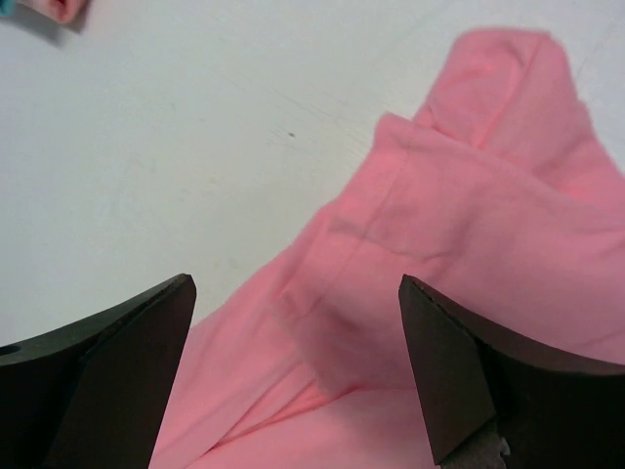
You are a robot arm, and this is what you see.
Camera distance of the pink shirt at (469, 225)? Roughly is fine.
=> Looks like 22cm.
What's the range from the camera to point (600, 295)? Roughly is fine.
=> Its depth is about 19cm.
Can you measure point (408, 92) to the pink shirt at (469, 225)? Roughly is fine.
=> Straight line: 9cm.
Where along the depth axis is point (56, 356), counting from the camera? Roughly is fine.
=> Roughly 7cm from the viewpoint.
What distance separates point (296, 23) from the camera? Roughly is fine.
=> That's 27cm.
